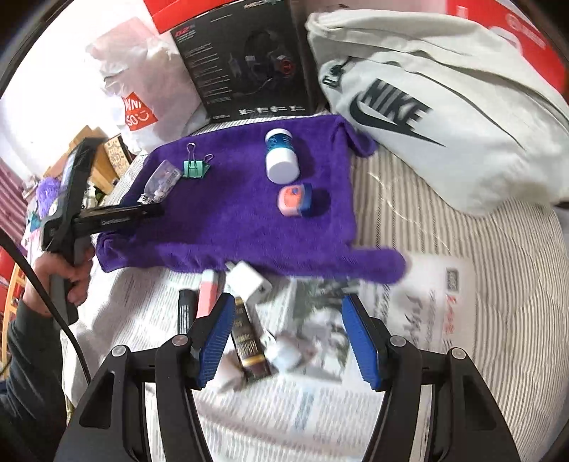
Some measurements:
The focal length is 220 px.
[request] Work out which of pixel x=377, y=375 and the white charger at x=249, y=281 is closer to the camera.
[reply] pixel x=377, y=375
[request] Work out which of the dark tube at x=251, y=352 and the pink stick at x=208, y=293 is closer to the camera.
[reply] dark tube
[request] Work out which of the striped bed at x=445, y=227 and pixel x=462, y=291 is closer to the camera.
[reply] pixel x=462, y=291
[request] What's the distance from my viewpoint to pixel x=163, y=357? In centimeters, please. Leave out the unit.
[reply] 6.1
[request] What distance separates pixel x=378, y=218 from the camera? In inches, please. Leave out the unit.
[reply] 8.4
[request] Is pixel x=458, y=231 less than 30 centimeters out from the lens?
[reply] yes
